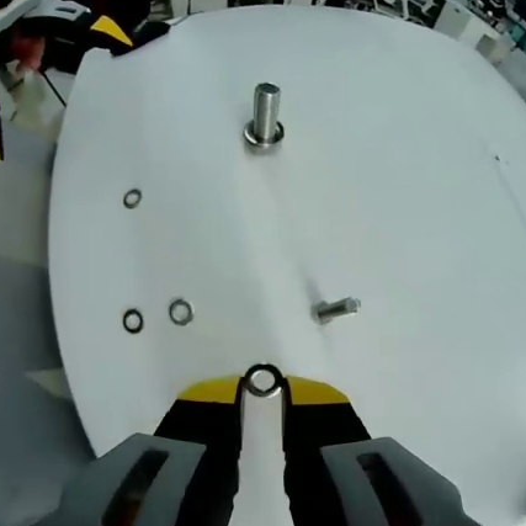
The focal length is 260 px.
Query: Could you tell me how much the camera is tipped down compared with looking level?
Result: 74 deg
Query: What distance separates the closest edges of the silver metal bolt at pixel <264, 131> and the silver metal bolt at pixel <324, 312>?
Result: 13.1 centimetres
